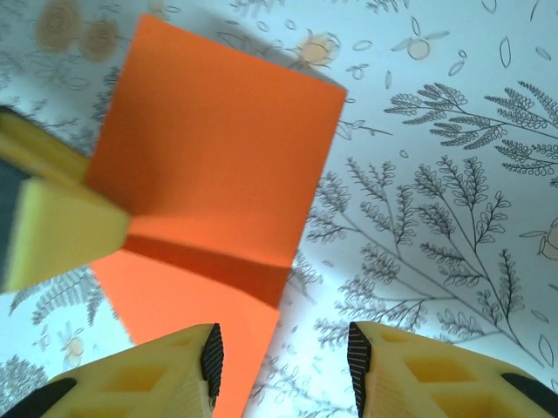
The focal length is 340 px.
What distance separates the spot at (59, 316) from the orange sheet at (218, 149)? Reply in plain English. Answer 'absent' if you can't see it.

The actual distance between the spot at (59, 316) and the orange sheet at (218, 149) is close to 15.0 centimetres.

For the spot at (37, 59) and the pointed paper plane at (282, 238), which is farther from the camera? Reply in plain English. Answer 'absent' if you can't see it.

absent

